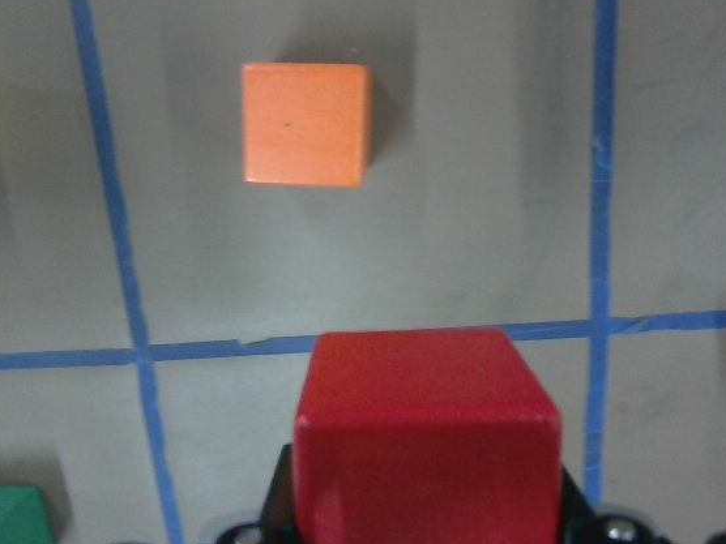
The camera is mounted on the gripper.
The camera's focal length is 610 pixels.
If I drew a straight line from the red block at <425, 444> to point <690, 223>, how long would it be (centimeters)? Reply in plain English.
The direct distance between the red block at <425, 444> and point <690, 223> works out to 23.7 centimetres.
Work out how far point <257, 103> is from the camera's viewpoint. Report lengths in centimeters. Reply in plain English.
Along the camera's viewing axis, point <257, 103> is 24.4 centimetres out.
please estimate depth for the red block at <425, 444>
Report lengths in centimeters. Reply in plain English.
The depth of the red block at <425, 444> is 11.8 centimetres.
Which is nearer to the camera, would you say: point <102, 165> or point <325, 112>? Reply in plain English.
Of point <102, 165> and point <325, 112>, the lower depth value goes to point <325, 112>.
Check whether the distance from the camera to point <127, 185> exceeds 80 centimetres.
Nope.
